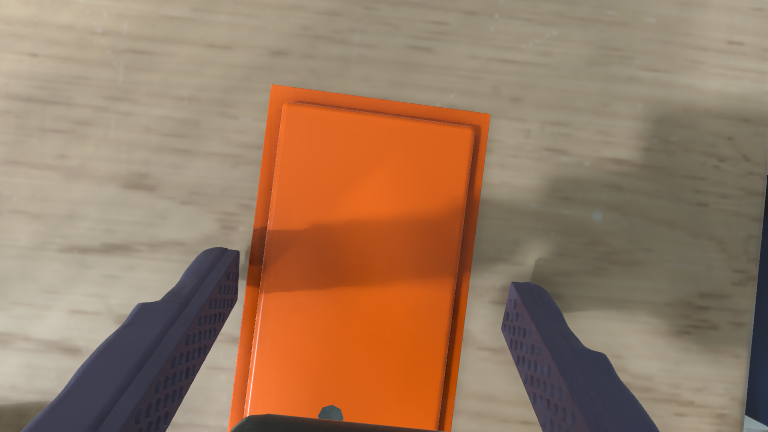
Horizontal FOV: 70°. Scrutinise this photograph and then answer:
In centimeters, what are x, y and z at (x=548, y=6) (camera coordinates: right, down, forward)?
(5.5, -7.0, 18.3)

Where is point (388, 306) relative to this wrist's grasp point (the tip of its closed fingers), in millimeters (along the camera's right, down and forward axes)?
(5, 6, 7)

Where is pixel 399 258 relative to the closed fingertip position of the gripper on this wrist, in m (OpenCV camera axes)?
(0.008, -0.009, 0.007)

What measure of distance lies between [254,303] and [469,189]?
7.9 centimetres

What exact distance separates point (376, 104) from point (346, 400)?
0.312 feet

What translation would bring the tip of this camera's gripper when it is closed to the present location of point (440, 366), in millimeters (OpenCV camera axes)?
(21, 25, 8)

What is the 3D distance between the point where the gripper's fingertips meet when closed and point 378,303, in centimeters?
0.9

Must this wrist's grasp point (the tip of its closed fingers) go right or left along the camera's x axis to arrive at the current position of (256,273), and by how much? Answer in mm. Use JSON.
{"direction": "left", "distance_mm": 38}

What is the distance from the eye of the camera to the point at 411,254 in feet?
0.572

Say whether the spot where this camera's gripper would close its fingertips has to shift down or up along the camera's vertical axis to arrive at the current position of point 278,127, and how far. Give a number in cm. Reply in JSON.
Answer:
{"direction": "up", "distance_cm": 5.1}

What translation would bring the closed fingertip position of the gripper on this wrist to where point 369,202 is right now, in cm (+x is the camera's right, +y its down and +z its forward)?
(-0.1, -2.7, 0.7)

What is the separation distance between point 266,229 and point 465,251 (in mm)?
65

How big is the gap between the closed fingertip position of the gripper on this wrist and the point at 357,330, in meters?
0.016

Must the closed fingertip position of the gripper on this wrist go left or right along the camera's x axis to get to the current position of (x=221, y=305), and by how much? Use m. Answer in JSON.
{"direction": "left", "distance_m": 0.039}

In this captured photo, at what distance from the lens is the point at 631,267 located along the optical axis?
0.184m

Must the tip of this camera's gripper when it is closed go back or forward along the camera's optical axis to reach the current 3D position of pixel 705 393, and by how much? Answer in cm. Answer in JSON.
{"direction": "forward", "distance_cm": 1.9}

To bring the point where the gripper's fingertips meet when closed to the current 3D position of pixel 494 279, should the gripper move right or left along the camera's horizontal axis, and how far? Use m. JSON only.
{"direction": "right", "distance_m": 0.040}

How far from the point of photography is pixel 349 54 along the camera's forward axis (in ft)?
0.589

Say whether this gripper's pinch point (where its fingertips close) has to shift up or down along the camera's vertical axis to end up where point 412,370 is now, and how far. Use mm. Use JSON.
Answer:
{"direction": "down", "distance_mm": 26}

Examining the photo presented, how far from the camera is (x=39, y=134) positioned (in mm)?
175
